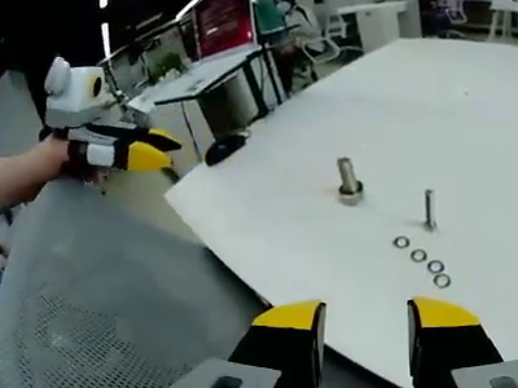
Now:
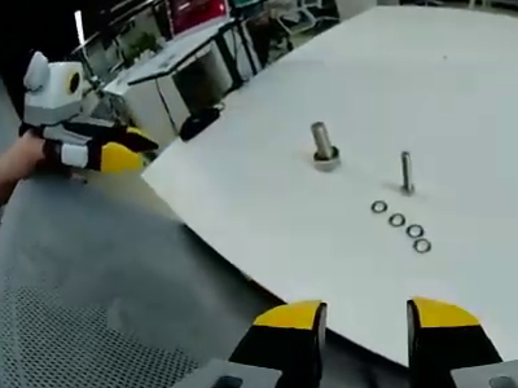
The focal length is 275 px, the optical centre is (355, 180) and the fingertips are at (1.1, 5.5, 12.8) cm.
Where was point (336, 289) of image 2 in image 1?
[355, 320]
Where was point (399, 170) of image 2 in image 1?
[422, 206]
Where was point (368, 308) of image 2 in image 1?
[386, 342]
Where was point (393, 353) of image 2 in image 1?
[404, 381]
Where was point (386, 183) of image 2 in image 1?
[409, 218]
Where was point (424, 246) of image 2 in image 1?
[444, 281]
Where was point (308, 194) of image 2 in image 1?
[332, 227]
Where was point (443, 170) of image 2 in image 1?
[464, 206]
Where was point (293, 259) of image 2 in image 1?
[314, 289]
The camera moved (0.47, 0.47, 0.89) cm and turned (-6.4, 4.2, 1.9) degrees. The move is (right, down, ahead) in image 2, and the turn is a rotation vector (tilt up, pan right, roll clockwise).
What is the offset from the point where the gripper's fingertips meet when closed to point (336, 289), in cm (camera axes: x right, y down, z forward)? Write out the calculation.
Match in image 1: (355, 320)
Lens distortion: too large to triangulate
Depth by eye ≈ 25.7 cm
Right of the camera ≈ -1.9 cm
Down from the camera ≈ 10.7 cm
Offset = (right, down, depth) − fingertips = (-1.9, 10.7, 25.7) − (1.1, 5.5, 12.8) = (-3.0, 5.2, 12.9) cm
Would the fingertips close on that exact spot? no
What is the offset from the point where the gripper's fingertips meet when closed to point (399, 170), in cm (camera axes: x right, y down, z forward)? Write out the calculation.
Match in image 1: (422, 206)
Lens distortion: small
Without the rotation = (422, 206) rotated by (6.4, -4.2, -1.9) degrees = (401, 173)
Disparity in y = 173 − 170 = 3 px, too small to triangulate
Depth by eye ≈ 35.3 cm
Right of the camera ≈ 5.8 cm
Down from the camera ≈ -1.4 cm
Offset = (right, down, depth) − fingertips = (5.8, -1.4, 35.3) − (1.1, 5.5, 12.8) = (4.7, -6.9, 22.5) cm
Would the fingertips close on that exact spot? no
